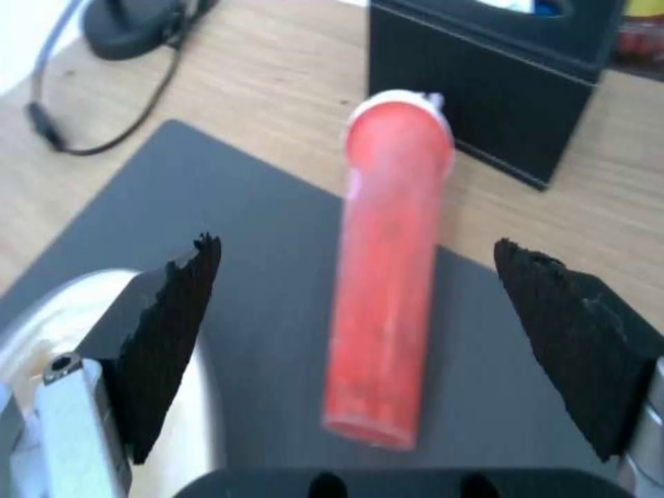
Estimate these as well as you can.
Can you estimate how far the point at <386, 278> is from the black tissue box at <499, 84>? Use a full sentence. The black tissue box at <499, 84> and the point at <386, 278> are 179 mm apart.
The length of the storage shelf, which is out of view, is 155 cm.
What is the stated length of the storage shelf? The stated length of the storage shelf is 155 cm.
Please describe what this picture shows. A gripper with two black fingers is positioned over a red, translucent tube with a white cap, which lies on a dark mat on a wooden surface, with a white round dish, a black box and a headset-like device nearby.
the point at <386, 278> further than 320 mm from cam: no
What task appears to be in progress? Grasping a tube-shaped container.
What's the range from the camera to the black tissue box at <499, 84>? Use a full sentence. From the viewpoint of this photo, the black tissue box at <499, 84> is 288 mm away.
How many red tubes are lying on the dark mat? There is one red tube on the dark mat.
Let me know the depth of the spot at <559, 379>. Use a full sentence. The spot at <559, 379> has a depth from the camera of 93 mm.
